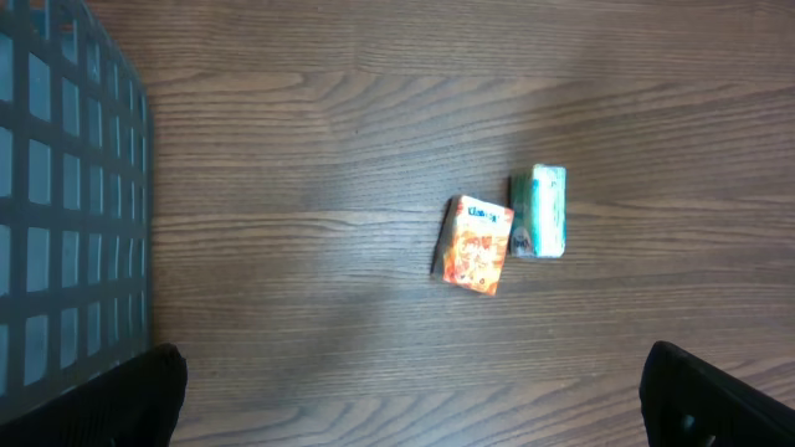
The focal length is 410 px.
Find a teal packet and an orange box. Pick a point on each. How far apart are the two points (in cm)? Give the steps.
Teal packet: pixel (539, 185), depth ≈ 32.4 cm
Orange box: pixel (476, 231), depth ≈ 33.6 cm
Difference across the image ≈ 6.1 cm
Depth difference = 33.6 - 32.4 = 1.2 cm
Distance = √(difference across the image² + depth difference²) = √(6.1² + 1.2²) = 6.2 cm
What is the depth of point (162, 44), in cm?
33.6
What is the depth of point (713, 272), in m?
0.398
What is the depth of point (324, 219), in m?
0.346
